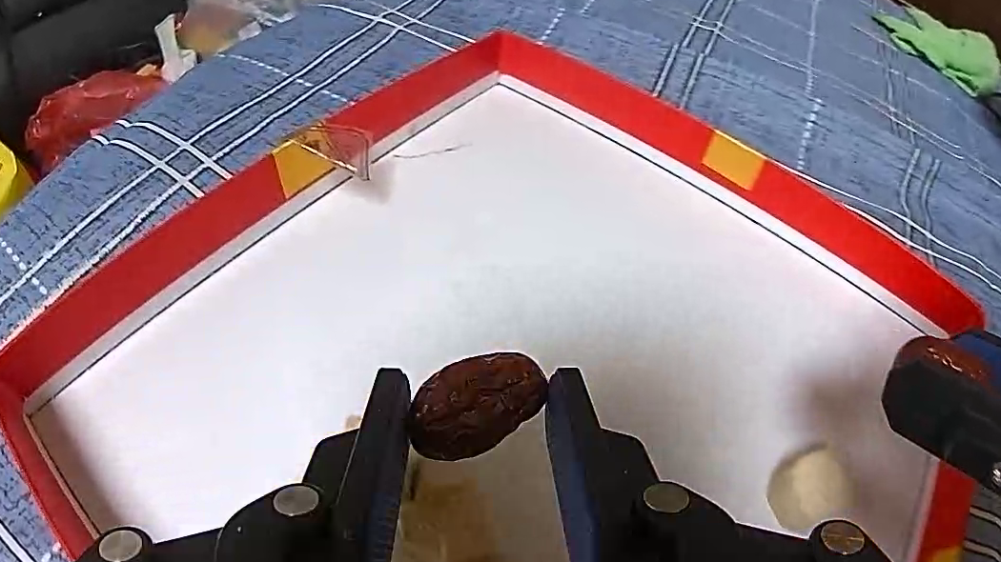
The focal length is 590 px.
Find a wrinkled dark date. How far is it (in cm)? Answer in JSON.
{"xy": [476, 416], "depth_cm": 11.3}
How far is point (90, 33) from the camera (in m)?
0.751
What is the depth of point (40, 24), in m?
0.714
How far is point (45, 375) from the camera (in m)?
0.146
